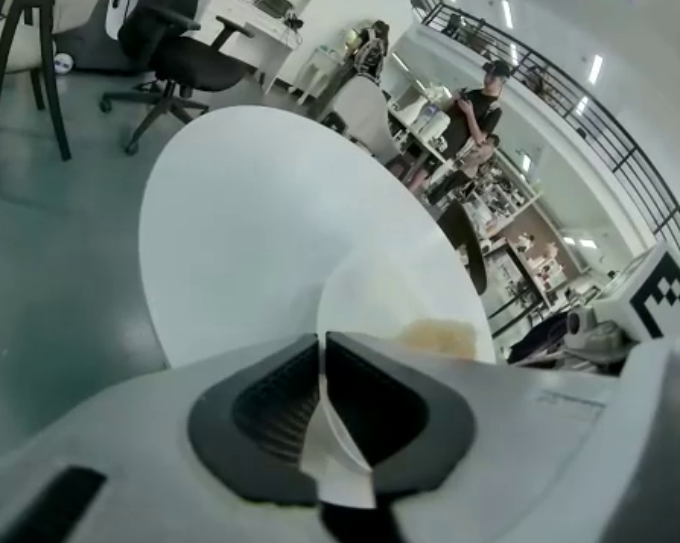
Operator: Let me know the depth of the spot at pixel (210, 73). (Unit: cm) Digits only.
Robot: 63.4
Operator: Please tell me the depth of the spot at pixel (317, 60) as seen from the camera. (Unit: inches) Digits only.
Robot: 78.5
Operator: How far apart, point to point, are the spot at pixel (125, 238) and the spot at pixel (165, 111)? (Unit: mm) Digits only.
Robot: 668
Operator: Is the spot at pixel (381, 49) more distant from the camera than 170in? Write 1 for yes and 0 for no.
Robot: 0
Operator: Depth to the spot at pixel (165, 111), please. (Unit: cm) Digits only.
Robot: 74.6
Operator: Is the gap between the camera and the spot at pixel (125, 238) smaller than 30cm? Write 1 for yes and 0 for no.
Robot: 0
